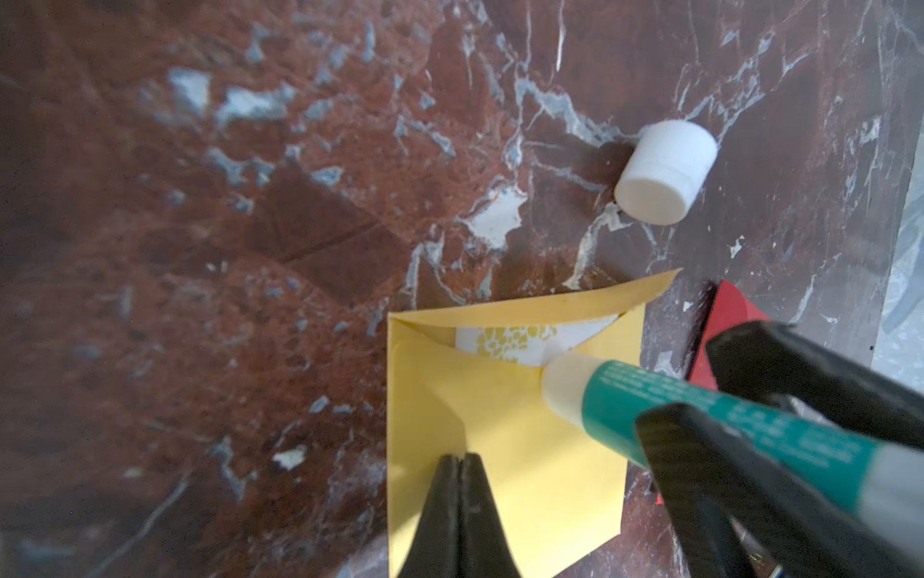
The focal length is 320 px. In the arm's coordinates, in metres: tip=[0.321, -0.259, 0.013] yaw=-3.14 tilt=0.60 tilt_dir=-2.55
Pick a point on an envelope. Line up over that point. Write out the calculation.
Envelope: pixel (506, 450)
Spot straight below the gripper: (452, 461)
Gap right in the image ≈ 0.019 m
Gap up in the image ≈ -0.001 m
Image right, in the arm's axes = (cos(yaw), sin(yaw)) = (cos(-3.14), sin(-3.14)) = (-1.000, -0.002)
Image up, in the arm's axes = (-sin(yaw), cos(yaw)) = (0.002, -1.000)
Move = gap right · image right + gap up · image up = 0.019 · (-1.000, -0.002) + (-0.001) · (0.002, -1.000) = (-0.019, 0.001) m
Goal = tip + move = (0.321, -0.259) + (-0.019, 0.001) = (0.302, -0.258) m
Distance to move = √((-0.019)² + 0.001²) = 0.019 m
Lined up before the move (within 0.02 m)? 0.019 < 0.02, so yes
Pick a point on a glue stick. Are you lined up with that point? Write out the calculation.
Glue stick: pixel (770, 435)
Spot straight below the gripper: (452, 461)
Gap right in the image ≈ 0.035 m
Gap up in the image ≈ 0.030 m
Image right, in the arm's axes = (cos(yaw), sin(yaw)) = (cos(-3.14), sin(-3.14)) = (-1.000, -0.002)
Image up, in the arm's axes = (-sin(yaw), cos(yaw)) = (0.002, -1.000)
Move = gap right · image right + gap up · image up = 0.035 · (-1.000, -0.002) + 0.030 · (0.002, -1.000) = (-0.035, -0.030) m
Goal = tip + move = (0.321, -0.259) + (-0.035, -0.030) = (0.286, -0.289) m
Distance to move = √((-0.035)² + (-0.030)²) = 0.046 m
Lined up (within 0.02 m)? 0.046 ≥ 0.02, so no
